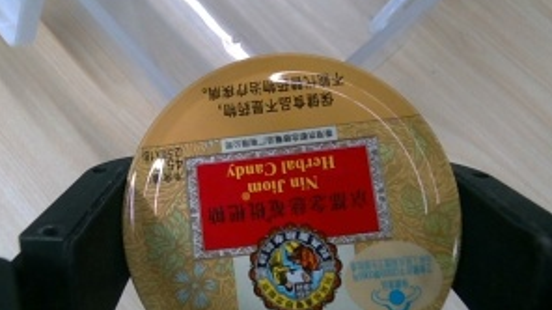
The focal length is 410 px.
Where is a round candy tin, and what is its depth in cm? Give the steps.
Position in the image: (293, 221)
Edges: (125, 213), (459, 213)
Span in the image = 459 - 125 = 334 px
Real span ≈ 6.4 cm
Distance = focal length × real span / span in the image = 410 × 6.4 / 334 = 7.9 cm
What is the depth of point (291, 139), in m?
0.08
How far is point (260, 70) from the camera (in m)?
0.08
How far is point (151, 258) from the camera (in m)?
0.08
